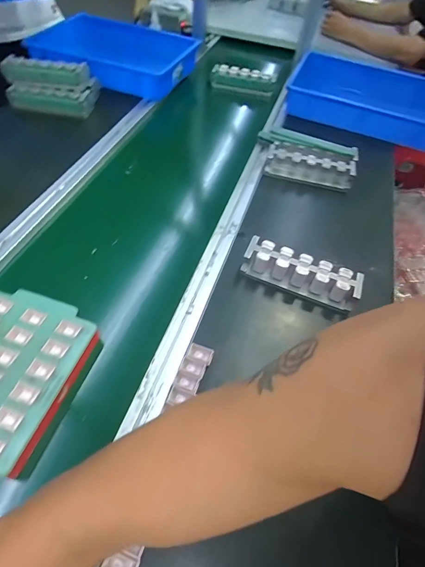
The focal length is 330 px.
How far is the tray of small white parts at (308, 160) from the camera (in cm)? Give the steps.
Edge pixels: (258, 138), (357, 160)
True size ≈ 22.8 cm
Size in pixels = sqrt((357 - 258)^2 + (160 - 138)^2) = 101 px
Depth = focal length * true size / size in pixels = 330 * 22.8 / 101 = 74.5 cm
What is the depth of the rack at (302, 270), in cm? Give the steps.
Edge pixels: (243, 255), (361, 297)
True size ≈ 20.7 cm
Size in pixels = sqrt((361 - 243)^2 + (297 - 255)^2) = 125 px
Depth = focal length * true size / size in pixels = 330 * 20.7 / 125 = 54.6 cm
